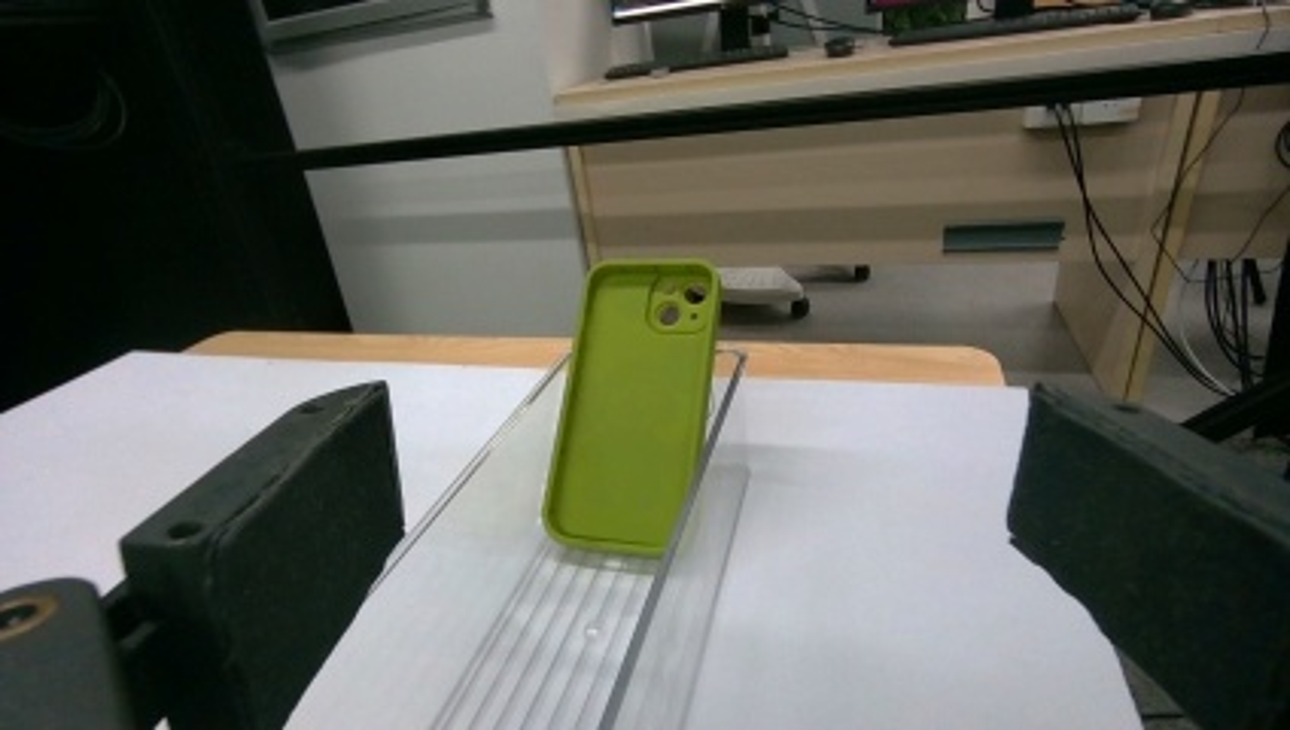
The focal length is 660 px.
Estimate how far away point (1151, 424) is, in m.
0.078
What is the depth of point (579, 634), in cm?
27.6
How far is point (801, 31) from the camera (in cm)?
179.7
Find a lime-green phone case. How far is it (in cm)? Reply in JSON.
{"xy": [634, 415], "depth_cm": 33.4}
